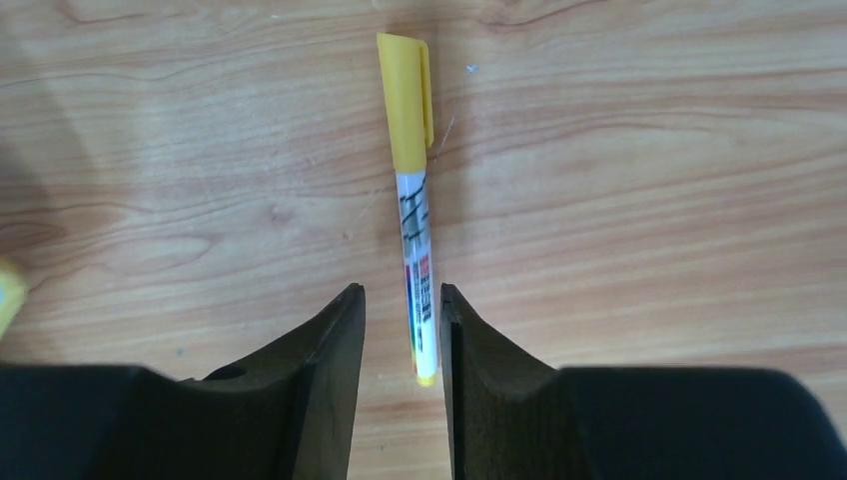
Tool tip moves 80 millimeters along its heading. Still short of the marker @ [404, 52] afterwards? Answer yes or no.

no

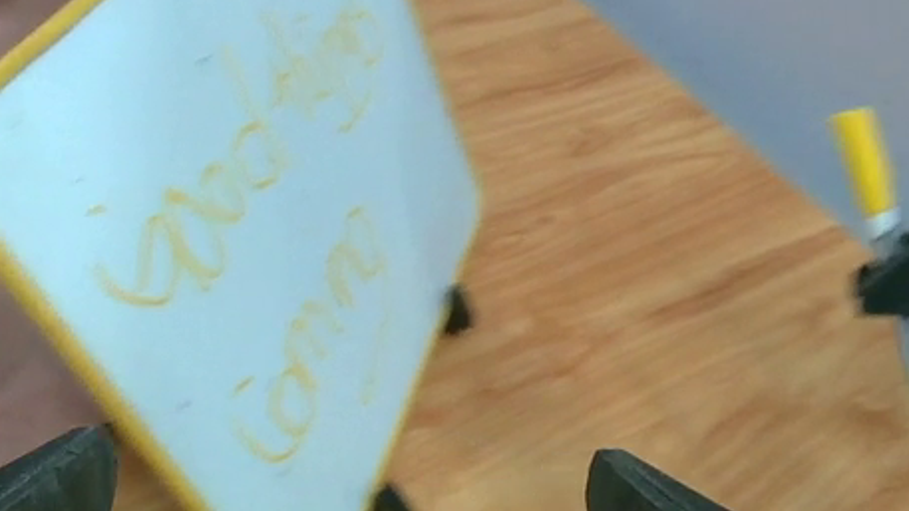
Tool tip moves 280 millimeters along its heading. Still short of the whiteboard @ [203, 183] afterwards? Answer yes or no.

no

